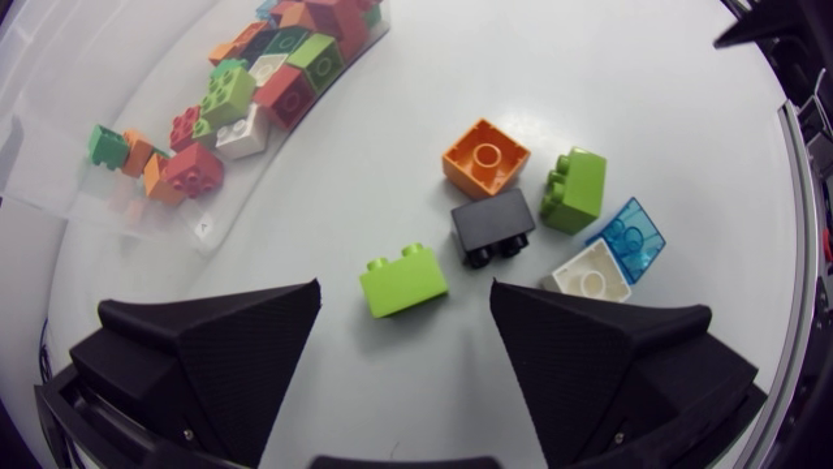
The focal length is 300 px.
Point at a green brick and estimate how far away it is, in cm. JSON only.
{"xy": [404, 282], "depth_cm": 11.2}
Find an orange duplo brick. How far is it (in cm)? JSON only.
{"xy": [484, 160], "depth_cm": 14.5}
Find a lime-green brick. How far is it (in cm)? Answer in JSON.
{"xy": [316, 57], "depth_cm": 16.5}
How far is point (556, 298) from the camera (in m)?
0.069
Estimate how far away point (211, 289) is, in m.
0.158
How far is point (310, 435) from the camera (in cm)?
12.1
